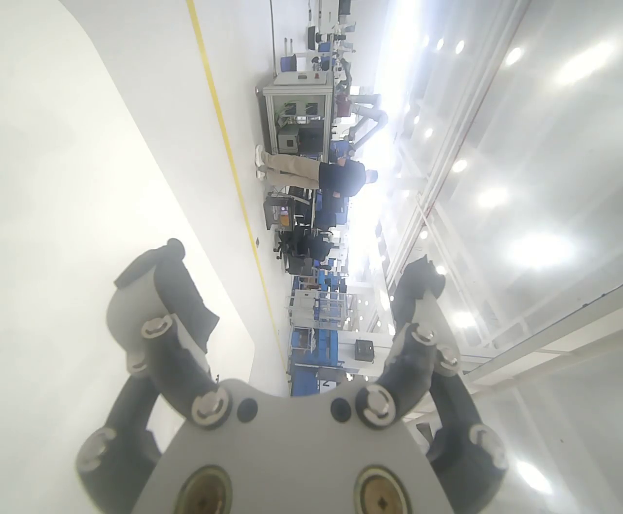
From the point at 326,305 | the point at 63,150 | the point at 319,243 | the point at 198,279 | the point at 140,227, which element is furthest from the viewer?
the point at 326,305

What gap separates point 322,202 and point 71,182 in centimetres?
347.5

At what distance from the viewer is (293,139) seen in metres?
3.168

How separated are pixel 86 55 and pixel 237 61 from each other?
2554mm

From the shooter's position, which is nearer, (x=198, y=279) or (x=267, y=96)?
(x=198, y=279)

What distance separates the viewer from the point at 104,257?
0.267 m

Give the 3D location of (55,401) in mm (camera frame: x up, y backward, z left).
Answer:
(-149, -221, 249)

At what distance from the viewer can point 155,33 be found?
1.165 m

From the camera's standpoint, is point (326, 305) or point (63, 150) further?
point (326, 305)

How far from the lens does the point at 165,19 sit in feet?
4.002

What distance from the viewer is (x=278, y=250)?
165.77 inches

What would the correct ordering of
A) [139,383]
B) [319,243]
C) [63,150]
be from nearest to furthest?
[139,383] → [63,150] → [319,243]

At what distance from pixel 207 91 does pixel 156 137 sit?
76.1cm

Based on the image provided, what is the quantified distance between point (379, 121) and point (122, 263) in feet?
12.192

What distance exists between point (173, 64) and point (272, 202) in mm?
1932

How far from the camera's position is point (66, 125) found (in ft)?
0.731

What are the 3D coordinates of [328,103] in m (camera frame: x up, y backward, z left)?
(1.968, -2.824, -0.374)

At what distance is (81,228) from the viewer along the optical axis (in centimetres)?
24.0

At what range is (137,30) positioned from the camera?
1061 mm

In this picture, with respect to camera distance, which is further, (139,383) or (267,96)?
(267,96)

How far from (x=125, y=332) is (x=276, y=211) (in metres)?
3.265

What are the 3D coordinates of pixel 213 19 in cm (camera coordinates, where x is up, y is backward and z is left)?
(183.7, -169.4, 66.8)

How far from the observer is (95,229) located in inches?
10.05
